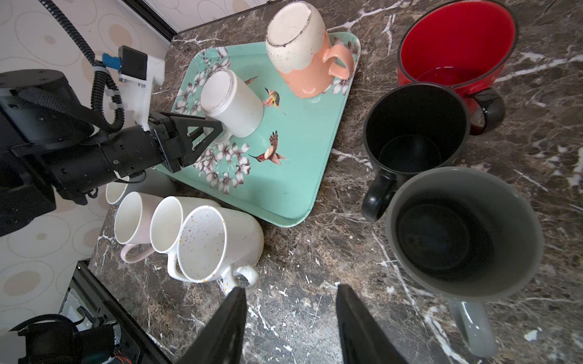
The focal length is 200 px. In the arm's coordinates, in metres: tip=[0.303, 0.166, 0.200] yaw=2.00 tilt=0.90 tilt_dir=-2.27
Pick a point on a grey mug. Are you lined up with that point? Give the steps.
Grey mug: pixel (464, 233)
Where the gripper would land, going straight down: (360, 267)
Gap right in the image ≈ 0.108 m
Gap up in the image ≈ 0.035 m
Image right, in the arm's axes = (cos(yaw), sin(yaw)) = (cos(2.00), sin(2.00)) = (-0.416, 0.909)
Image up, in the arm's axes = (-sin(yaw), cos(yaw)) = (-0.909, -0.416)
Move = gap right × image right + gap up × image up = 0.108 × (-0.416, 0.909) + 0.035 × (-0.909, -0.416) = (-0.077, 0.084) m
Goal = tip + move = (0.303, 0.166) + (-0.077, 0.084) = (0.226, 0.250) m
Length of the move = √((-0.077)² + 0.084²) = 0.114 m
Lined up (within 0.02 m)? 0.114 ≥ 0.02, so no
